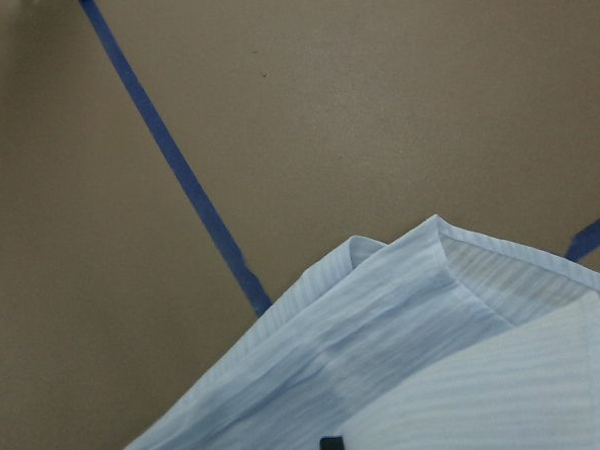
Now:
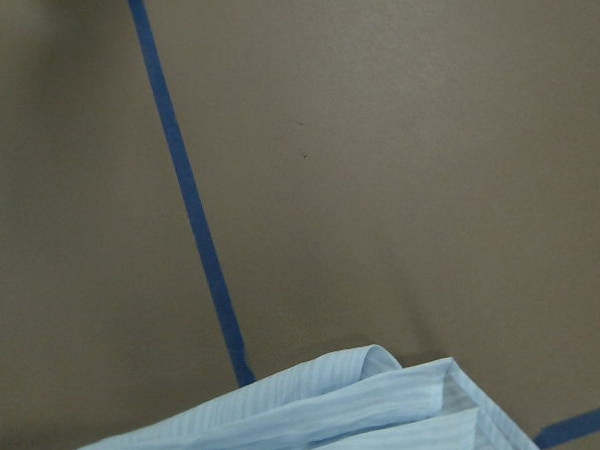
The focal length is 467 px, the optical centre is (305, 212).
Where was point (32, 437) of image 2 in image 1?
[30, 422]
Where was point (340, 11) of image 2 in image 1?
out of view
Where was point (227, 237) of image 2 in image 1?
[202, 174]
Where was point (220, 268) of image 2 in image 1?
[200, 203]
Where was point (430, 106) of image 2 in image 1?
[368, 15]
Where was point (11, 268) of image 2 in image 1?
out of view
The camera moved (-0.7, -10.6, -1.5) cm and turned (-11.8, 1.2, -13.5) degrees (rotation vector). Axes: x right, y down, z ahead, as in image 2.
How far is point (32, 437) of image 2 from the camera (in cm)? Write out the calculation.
Same point in image 1: (30, 422)
Lens distortion: small
With the camera's turn undone = (30, 422) rotated by (11.8, -1.2, 13.5) degrees = (3, 251)
Parallax in y = 251 − 437 = -186 px
Pixels from centre = 251 − 212 = 39 px
Depth = (focal length × move down − pixels from centre × move ahead) ÷ parallax = (467 × (-10.6) − 39 × (-1.5)) ÷ (-186) = (-4950.2 − (-58.5)) ÷ (-186) = -4891.7 ÷ (-186) = 26.3 cm
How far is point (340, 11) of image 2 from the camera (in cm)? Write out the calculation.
Same point in image 1: out of view, so can't triangulate
Depth by eye ≈ 30.1 cm
